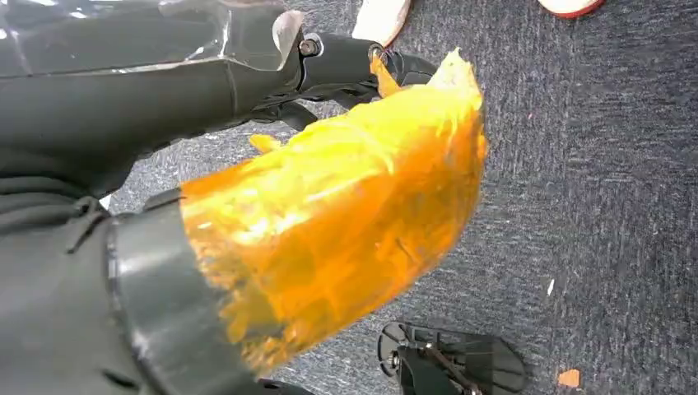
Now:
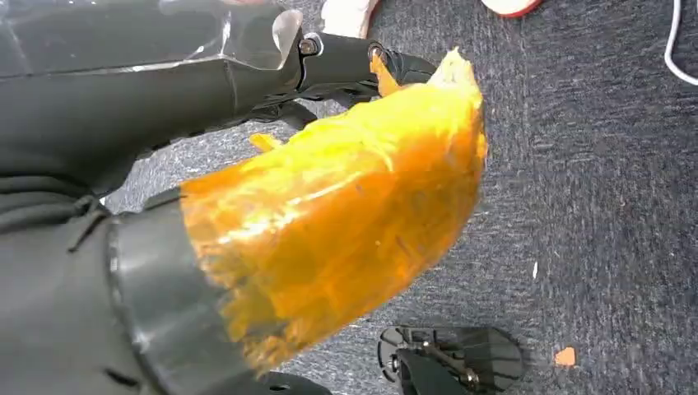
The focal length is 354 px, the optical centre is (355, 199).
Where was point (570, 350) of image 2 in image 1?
[575, 372]
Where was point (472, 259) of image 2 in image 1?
[486, 266]
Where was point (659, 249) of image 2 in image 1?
[687, 285]
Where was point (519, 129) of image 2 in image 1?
[555, 139]
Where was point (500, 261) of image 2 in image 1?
[516, 272]
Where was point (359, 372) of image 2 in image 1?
[356, 361]
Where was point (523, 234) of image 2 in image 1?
[543, 248]
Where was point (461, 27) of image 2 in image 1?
[508, 22]
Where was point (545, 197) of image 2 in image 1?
[572, 213]
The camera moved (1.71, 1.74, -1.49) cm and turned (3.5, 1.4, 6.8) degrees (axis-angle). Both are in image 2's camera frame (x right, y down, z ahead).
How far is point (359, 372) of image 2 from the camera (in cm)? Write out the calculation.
Match in image 1: (356, 361)
Lens distortion: small
Without the rotation = (356, 361) rotated by (-3.5, -1.4, -6.8) degrees = (368, 387)
Parallax in y = 387 - 372 = 15 px
Pixels from centre = 387 - 199 = 188 px
Depth = (focal length × move down - pixels from centre × move ahead) / parallax = (354 × 1.74 - 188 × (-1.49)) / 15 = (615.96 - (-280.12)) / 15 = 896.08 / 15 = 59.7 cm
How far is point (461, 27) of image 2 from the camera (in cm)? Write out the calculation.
Match in image 1: (508, 22)
Lens distortion: small
Without the rotation = (508, 22) rotated by (-3.5, -1.4, -6.8) degrees = (474, 34)
Parallax in x = 474 - 461 = 13 px
Pixels from centre = 474 - 355 = 119 px
Depth = (focal length × move right - pixels from centre × move ahead) / parallax = (354 × 1.71 - 119 × (-1.49)) / 13 = (605.34 - (-177.31)) / 13 = 782.65 / 13 = 60.2 cm
